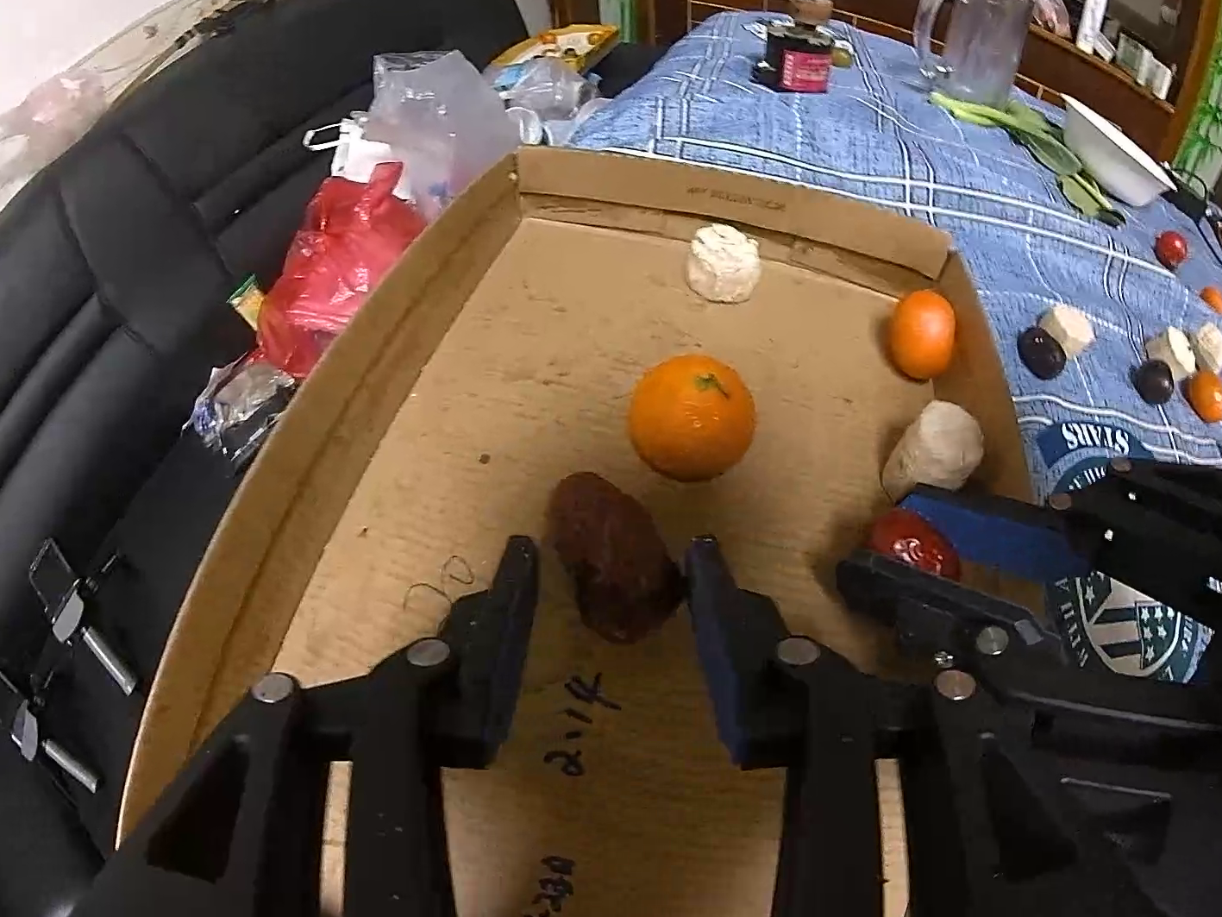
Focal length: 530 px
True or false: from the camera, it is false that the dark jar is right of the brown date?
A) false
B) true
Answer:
A)
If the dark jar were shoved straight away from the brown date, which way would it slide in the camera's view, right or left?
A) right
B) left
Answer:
A)
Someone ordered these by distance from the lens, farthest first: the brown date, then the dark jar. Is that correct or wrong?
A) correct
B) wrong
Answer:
B)
